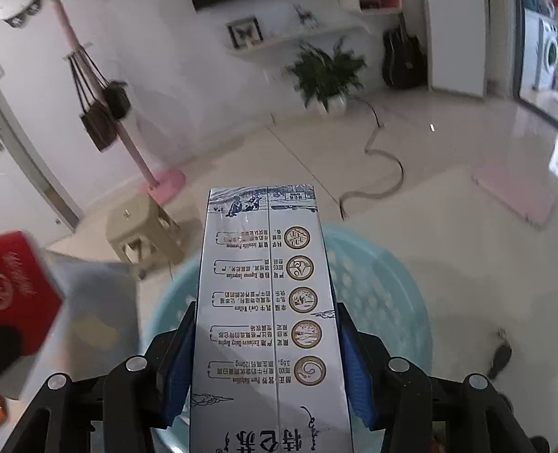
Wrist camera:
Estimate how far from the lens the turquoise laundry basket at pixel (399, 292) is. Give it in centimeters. Around 22.7 cm.
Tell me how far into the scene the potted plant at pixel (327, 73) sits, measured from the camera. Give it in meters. Around 1.377 m.
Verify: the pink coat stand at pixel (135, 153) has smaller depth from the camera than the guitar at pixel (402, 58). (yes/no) Yes.
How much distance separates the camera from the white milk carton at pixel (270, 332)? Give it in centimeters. Around 9.2 cm.
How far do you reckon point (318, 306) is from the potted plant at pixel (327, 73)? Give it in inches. Around 61.7 in.
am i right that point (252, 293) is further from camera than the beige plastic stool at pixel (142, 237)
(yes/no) No.
